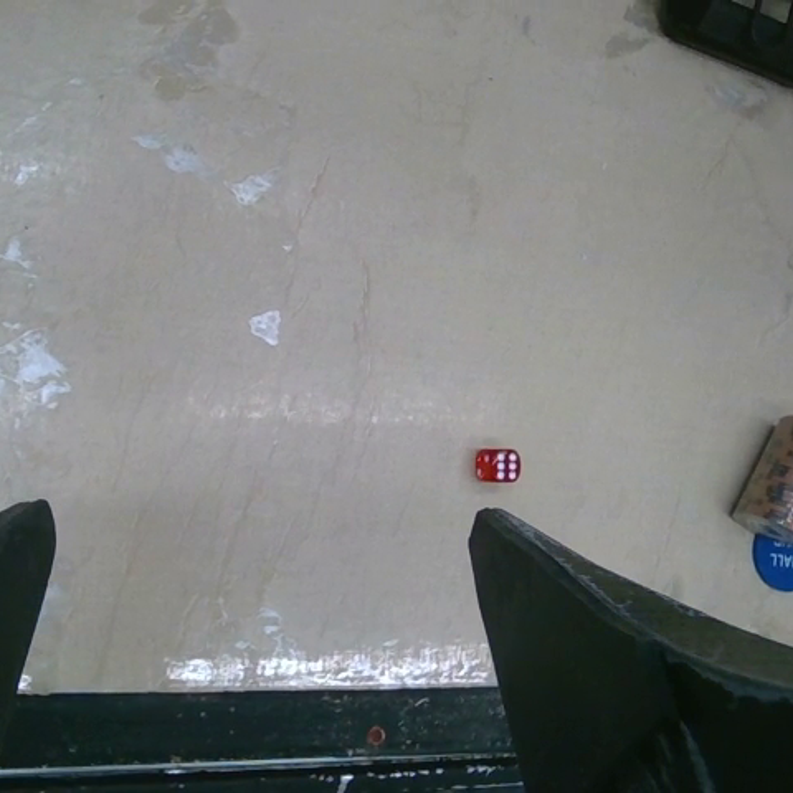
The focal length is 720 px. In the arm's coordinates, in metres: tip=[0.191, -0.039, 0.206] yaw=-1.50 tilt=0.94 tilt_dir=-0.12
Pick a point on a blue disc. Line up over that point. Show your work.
Blue disc: pixel (785, 562)
Spot straight below the gripper: (174, 480)
Error right in the picture: about 0.369 m
Error up in the picture: about -0.051 m
Picture right, in the arm's axes = (cos(yaw), sin(yaw)) = (cos(-1.50), sin(-1.50)) = (0.071, -0.997)
Picture up, in the arm's axes = (-sin(yaw), cos(yaw)) = (0.997, 0.071)
Move = error right * picture right + error up * picture up = 0.369 * (0.071, -0.997) + (-0.051) * (0.997, 0.071) = (-0.025, -0.372) m
Goal = tip + move = (0.191, -0.039) + (-0.025, -0.372) = (0.166, -0.411) m
Distance to move = sqrt((-0.025)^2 + (-0.372)^2) = 0.373 m
Lined up before moving (within 0.02 m)? 0.373 >= 0.02, so no
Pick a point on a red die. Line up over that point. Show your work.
Red die: pixel (499, 461)
Spot straight below the gripper: (174, 480)
Error right in the picture: about 0.167 m
Error up in the picture: about 0.010 m
Picture right, in the arm's axes = (cos(yaw), sin(yaw)) = (cos(-1.50), sin(-1.50)) = (0.071, -0.997)
Picture up, in the arm's axes = (-sin(yaw), cos(yaw)) = (0.997, 0.071)
Move = error right * picture right + error up * picture up = 0.167 * (0.071, -0.997) + 0.010 * (0.997, 0.071) = (0.022, -0.166) m
Goal = tip + move = (0.191, -0.039) + (0.022, -0.166) = (0.213, -0.205) m
Distance to move = sqrt(0.022^2 + (-0.166)^2) = 0.167 m
Lined up before moving (within 0.02 m)? 0.167 >= 0.02, so no
